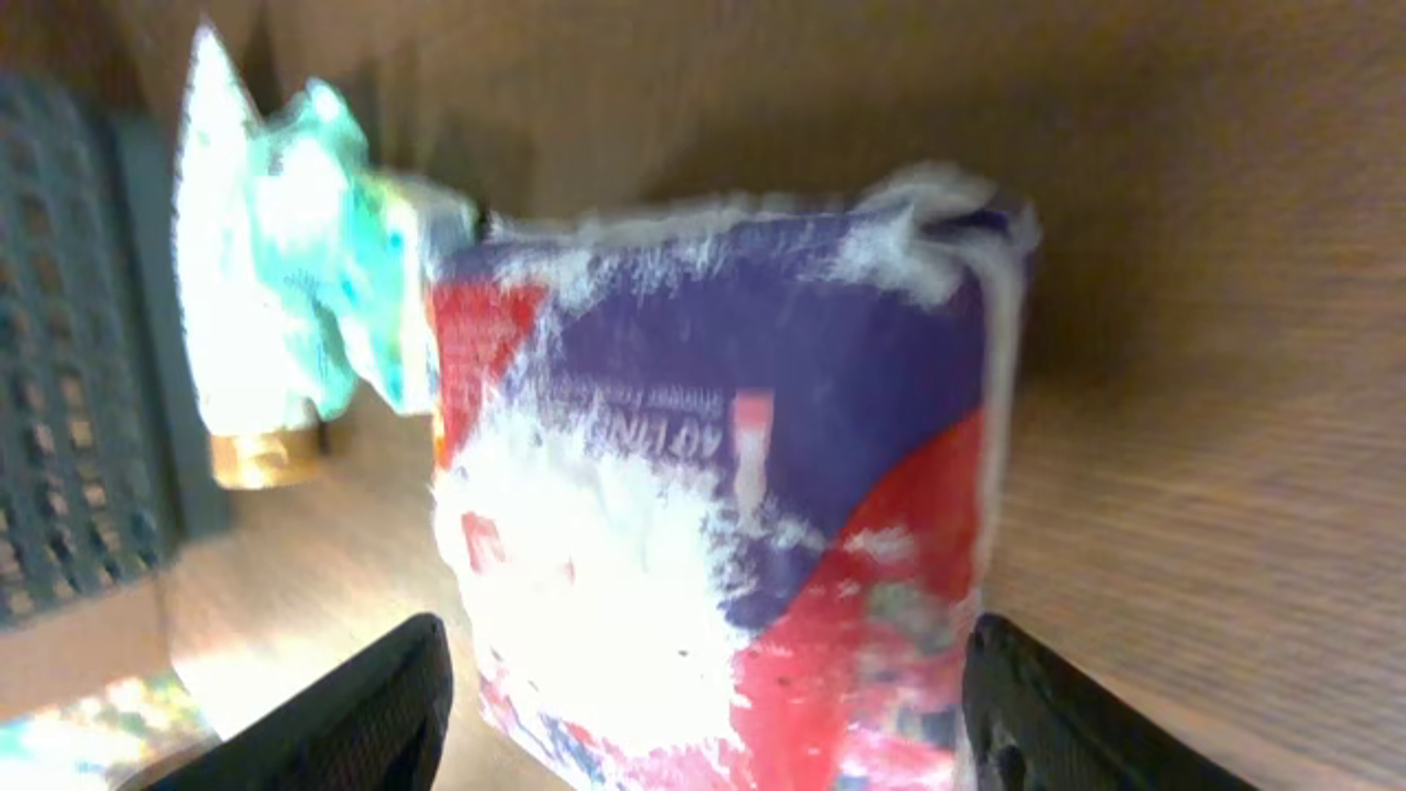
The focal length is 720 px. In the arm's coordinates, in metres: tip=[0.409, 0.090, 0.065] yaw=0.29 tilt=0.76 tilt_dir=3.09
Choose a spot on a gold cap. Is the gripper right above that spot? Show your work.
Gold cap: pixel (260, 460)
Where the gripper would land: (743, 625)
Offset right in the picture ~ -0.324 m
Offset up in the picture ~ -0.048 m (measured parallel to the ground, though from here the point appears above the landing spot)
Picture right, in the arm's axes = (cos(yaw), sin(yaw)) = (cos(0.29), sin(0.29)) = (0.958, 0.286)
Picture up, in the arm's axes = (-sin(yaw), cos(yaw)) = (-0.286, 0.958)
Move = offset right * picture right + offset up * picture up = -0.324 * (0.958, 0.286) + (-0.048) * (-0.286, 0.958) = (-0.297, -0.139) m
Goal = tip + move = (0.409, 0.090) + (-0.297, -0.139) = (0.112, -0.049) m
Length of the move = sqrt((-0.297)**2 + (-0.139)**2) = 0.328 m
Lined up (within 0.02 m)? 0.328 >= 0.02, so no
